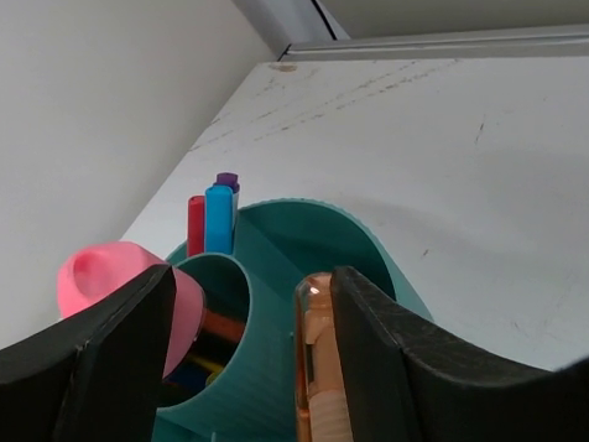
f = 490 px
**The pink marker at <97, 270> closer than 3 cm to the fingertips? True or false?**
False

